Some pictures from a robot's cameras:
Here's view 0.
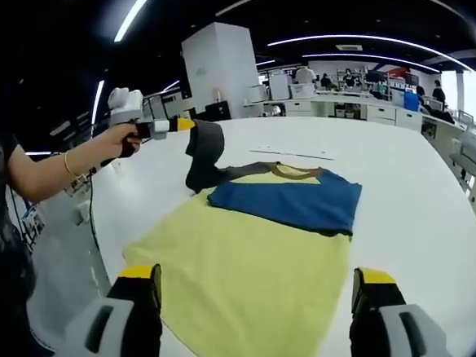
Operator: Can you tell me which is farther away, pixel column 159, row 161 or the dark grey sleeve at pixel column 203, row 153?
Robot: Pixel column 159, row 161
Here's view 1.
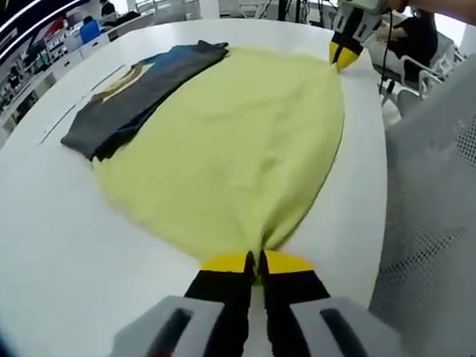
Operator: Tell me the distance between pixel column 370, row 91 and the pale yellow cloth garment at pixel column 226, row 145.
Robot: Around 240 millimeters
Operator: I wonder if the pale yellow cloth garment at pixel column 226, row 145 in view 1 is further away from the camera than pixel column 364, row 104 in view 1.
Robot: Nope
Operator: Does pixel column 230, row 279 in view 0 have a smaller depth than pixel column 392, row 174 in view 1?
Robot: Nope
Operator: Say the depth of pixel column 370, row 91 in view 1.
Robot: Around 232 millimeters
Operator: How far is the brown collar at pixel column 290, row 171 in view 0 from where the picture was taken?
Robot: Around 417 millimeters
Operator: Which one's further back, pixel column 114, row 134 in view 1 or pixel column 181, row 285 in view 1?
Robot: Pixel column 114, row 134 in view 1
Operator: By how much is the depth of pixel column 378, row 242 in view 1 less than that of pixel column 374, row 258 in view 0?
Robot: 42 millimeters
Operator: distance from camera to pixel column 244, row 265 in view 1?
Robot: Around 97 millimeters
